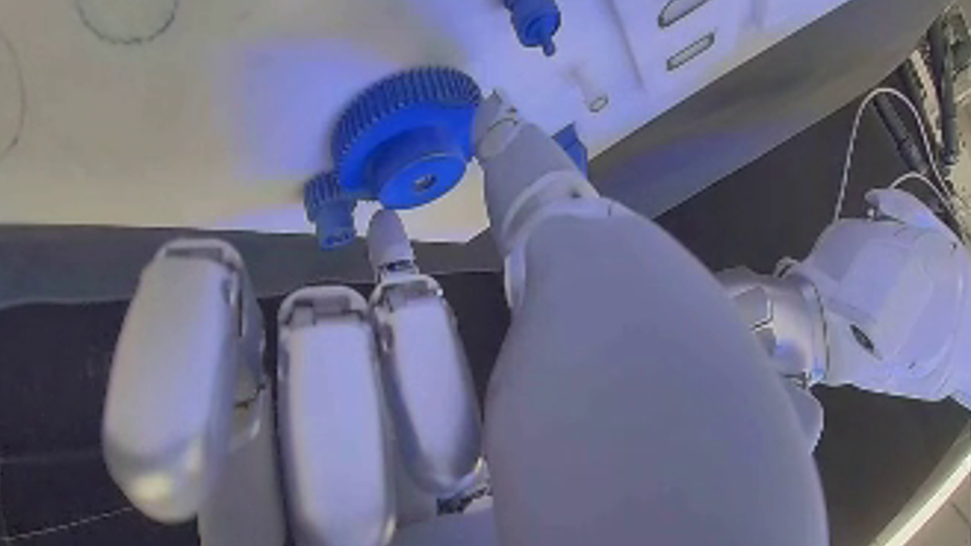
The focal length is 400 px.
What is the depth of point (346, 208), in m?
0.154
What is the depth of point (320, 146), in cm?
13.5
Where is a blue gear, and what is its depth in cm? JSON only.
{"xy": [405, 140], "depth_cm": 13.1}
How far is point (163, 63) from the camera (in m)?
0.072
